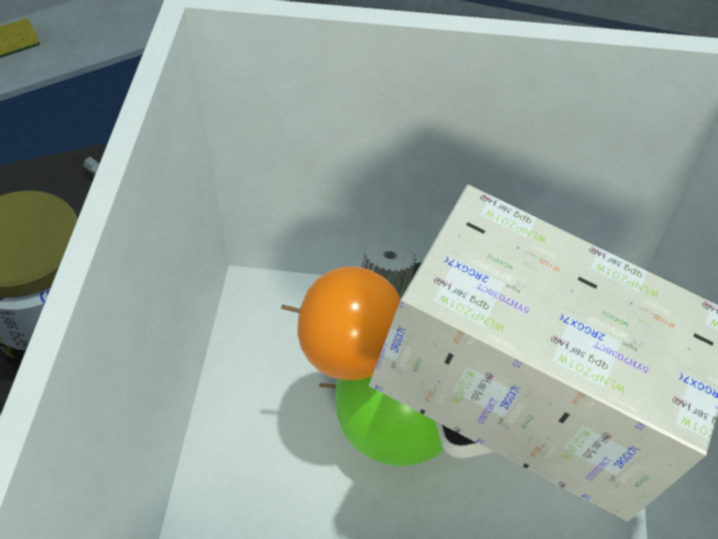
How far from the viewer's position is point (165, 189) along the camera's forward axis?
17.96 inches

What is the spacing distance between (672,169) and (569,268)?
6.50 inches

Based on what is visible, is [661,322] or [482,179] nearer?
[661,322]

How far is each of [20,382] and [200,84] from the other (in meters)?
0.225

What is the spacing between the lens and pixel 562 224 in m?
0.556

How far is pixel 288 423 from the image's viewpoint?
560 millimetres

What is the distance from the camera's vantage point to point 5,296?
1.666ft

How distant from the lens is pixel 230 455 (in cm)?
54.7

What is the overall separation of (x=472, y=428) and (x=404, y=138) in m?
0.184

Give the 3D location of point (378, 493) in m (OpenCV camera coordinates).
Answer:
(0.011, 0.132, 0.534)

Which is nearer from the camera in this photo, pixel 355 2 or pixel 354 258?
pixel 354 258

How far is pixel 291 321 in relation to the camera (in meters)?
0.605

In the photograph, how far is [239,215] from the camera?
58.6 centimetres

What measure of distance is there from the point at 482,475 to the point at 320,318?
160 millimetres

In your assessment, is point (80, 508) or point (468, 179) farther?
point (468, 179)

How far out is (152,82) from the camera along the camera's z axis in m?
0.424

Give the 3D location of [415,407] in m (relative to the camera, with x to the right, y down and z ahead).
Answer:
(0.025, 0.062, 0.411)
